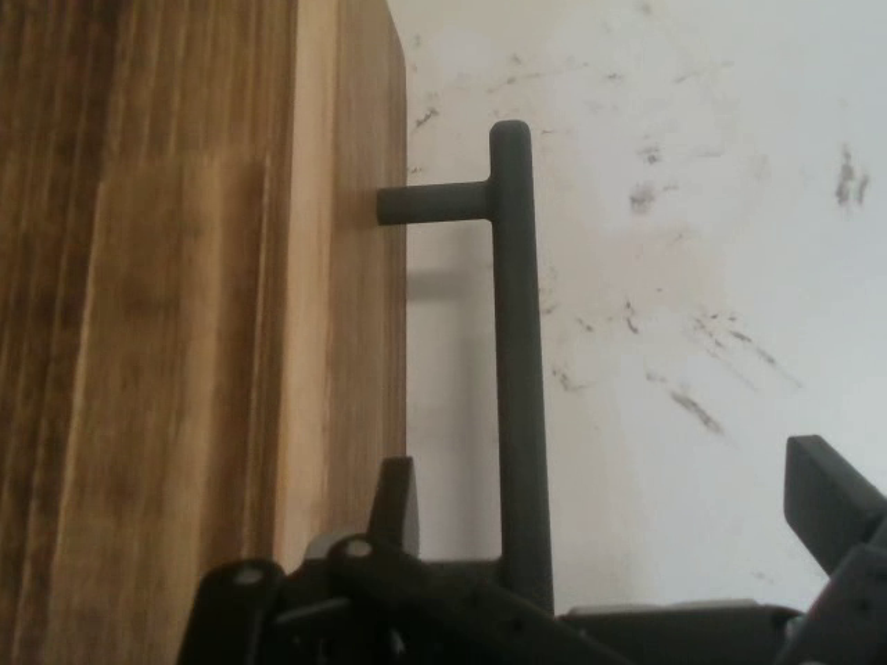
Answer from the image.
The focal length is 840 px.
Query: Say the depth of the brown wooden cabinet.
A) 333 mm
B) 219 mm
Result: B)
